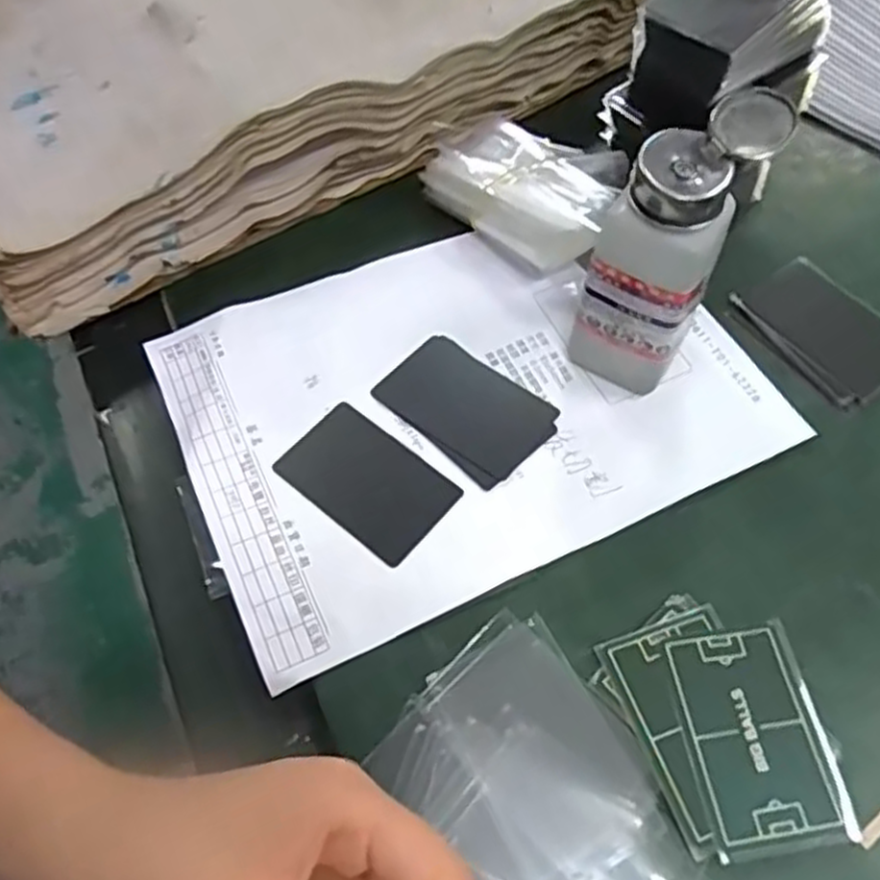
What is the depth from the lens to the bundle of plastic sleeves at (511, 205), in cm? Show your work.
Opposite edges: (438, 145), (600, 225)
True span across the view ≈ 11.0 cm
Span in pixels = √((600 - 438)² + (225 - 145)²) = 181 px
Focal length ≈ 770 px
Depth = focal length × true span / span in pixels = 770 × 11.0 / 181 = 46.8 cm
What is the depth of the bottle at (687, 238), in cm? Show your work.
Opposite edges: (748, 86), (594, 374)
True span across the view ≈ 15.8 cm
Span in pixels = √((748 - 594)² + (374 - 86)²) = 327 px
Depth = focal length × true span / span in pixels = 770 × 15.8 / 327 = 37.2 cm
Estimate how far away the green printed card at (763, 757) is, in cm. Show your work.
Opposite edges: (728, 630), (792, 852)
True span across the view ≈ 9.6 cm
Span in pixels = √((792 - 728)² + (852 - 630)²) = 231 px
Depth = focal length × true span / span in pixels = 770 × 9.6 / 231 = 32.0 cm
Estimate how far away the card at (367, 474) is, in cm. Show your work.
Opposite edges: (307, 432), (428, 532)
True span across the view ≈ 7.9 cm
Span in pixels = √((428 - 307)² + (532 - 432)²) = 157 px
Depth = focal length × true span / span in pixels = 770 × 7.9 / 157 = 38.7 cm
